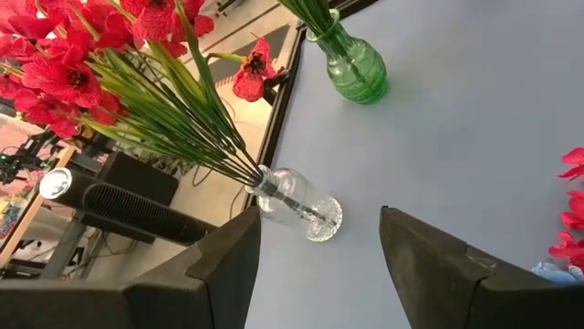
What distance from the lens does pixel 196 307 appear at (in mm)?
53

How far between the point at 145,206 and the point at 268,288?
39.10 inches

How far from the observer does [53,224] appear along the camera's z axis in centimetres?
252.1

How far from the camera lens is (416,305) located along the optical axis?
81 millimetres

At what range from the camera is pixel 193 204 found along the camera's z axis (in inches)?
96.11

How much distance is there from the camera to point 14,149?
2.589 metres

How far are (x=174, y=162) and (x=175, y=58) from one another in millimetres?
3112

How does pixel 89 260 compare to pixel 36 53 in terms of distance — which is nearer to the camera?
pixel 36 53

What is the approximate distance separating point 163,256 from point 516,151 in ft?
8.025

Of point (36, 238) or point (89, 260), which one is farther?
point (89, 260)

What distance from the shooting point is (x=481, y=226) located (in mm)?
272

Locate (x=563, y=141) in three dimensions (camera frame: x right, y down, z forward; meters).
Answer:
(0.241, -0.023, 0.262)

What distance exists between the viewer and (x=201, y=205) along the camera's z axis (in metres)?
2.359

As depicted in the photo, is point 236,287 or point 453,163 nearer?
point 236,287

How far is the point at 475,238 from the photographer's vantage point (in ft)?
0.886

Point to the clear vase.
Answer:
(297,203)

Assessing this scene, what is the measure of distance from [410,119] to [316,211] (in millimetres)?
171

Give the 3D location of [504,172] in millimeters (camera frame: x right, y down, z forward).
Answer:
(201, 5, 281)
